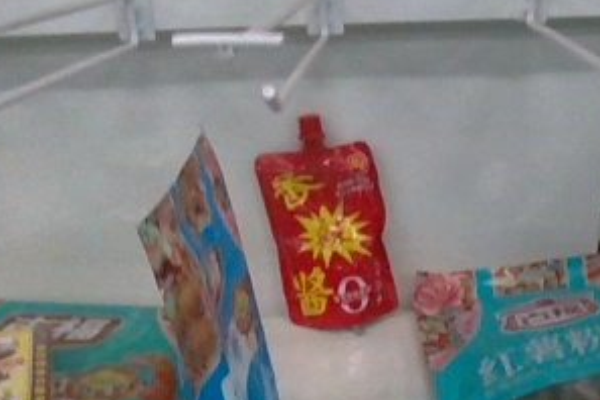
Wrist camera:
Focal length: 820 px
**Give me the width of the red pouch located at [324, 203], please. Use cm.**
9.5 centimetres

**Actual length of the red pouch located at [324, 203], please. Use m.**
0.178 metres

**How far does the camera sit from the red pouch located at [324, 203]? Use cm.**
66.1 centimetres

